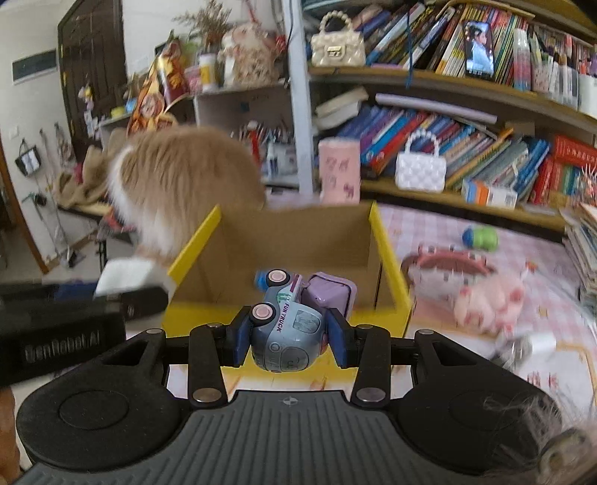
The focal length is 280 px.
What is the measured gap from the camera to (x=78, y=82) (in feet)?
4.619

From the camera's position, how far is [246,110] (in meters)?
1.025

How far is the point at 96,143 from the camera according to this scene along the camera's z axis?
168.2 centimetres

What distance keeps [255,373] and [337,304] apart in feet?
0.615

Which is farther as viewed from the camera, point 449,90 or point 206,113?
point 206,113

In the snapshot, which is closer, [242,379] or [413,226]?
[242,379]

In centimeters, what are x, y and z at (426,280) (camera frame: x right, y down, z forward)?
(22.5, 5.3, 41.5)

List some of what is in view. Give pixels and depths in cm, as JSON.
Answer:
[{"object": "white block", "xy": [127, 276], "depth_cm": 15.8}, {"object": "pink checked tablecloth", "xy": [429, 224], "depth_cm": 57.0}, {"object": "green-blue toy", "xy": [480, 238], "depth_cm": 45.2}, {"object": "blue-grey toy truck", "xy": [287, 328], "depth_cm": 11.8}, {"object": "pink plush pig", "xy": [489, 302], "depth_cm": 28.5}]

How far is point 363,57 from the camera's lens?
52.2 centimetres

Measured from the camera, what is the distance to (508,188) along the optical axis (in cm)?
54.3

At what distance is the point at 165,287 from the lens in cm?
16.4

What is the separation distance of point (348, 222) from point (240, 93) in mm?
871

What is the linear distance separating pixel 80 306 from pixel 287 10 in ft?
2.374

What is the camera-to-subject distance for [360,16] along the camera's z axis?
0.484 meters

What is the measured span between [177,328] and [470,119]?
0.738m

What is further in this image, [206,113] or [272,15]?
[206,113]

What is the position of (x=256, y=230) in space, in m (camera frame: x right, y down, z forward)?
(-0.051, -0.028, 0.432)

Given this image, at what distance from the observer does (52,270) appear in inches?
73.98
